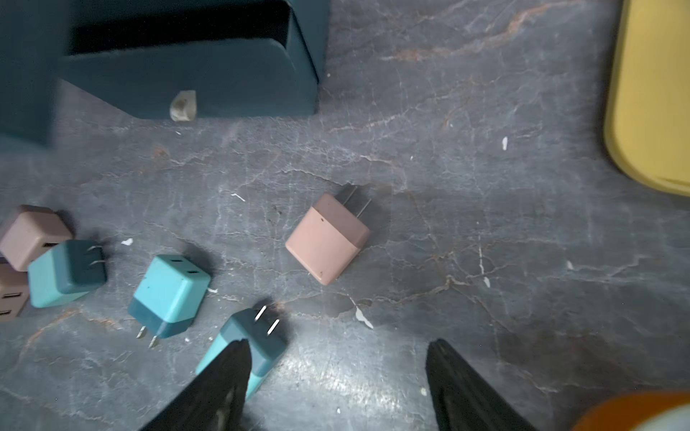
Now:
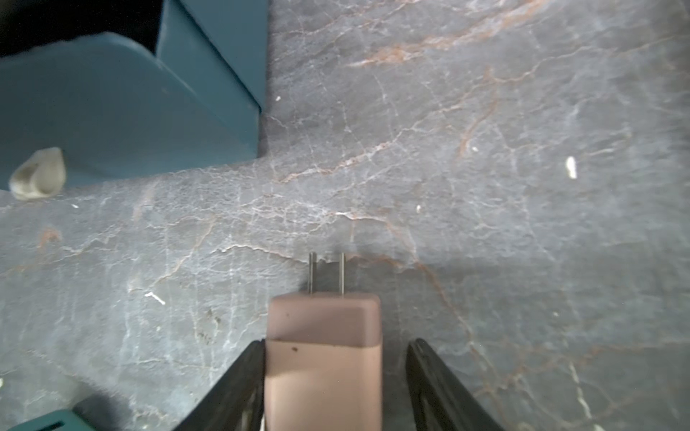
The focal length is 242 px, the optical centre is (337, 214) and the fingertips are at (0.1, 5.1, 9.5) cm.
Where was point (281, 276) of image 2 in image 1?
[322, 190]
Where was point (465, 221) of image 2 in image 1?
[437, 168]
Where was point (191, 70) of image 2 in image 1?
[296, 58]
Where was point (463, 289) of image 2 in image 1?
[430, 206]
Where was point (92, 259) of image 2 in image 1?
[193, 169]
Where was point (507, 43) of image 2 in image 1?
[484, 59]
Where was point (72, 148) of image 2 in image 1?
[202, 92]
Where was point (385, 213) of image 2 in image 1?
[390, 159]
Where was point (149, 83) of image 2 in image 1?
[277, 64]
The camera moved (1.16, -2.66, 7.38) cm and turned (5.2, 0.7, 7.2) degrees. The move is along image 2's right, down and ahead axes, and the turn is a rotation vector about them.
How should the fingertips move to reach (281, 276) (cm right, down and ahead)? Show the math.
Match in image 1: (322, 190)
Lens distortion: small, but non-square pixels can throw off triangulation
Estimated depth ≈ 11.7 cm
Right of the camera ≈ -2.7 cm
Down from the camera ≈ 2.8 cm
From the fingertips = (right, down, depth) − fingertips = (-2.7, 2.8, 11.7) − (0.1, 5.1, 9.5) = (-2.8, -2.3, 2.2) cm
Between the fingers? no
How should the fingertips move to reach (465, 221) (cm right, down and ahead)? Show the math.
Match in image 1: (437, 168)
Lens distortion: small, but non-square pixels can throw off triangulation
Estimated depth ≈ 10.4 cm
Right of the camera = (x − centre x) × depth ÷ focal length = (465 − 337) × 10.4 ÷ 242 = 5.5 cm
Down from the camera = (y − centre y) × depth ÷ focal length = (221 − 214) × 10.4 ÷ 242 = 0.3 cm
From the fingertips = (right, down, depth) − fingertips = (5.5, 0.3, 10.4) − (0.1, 5.1, 9.5) = (5.4, -4.8, 0.9) cm
Between the fingers? no
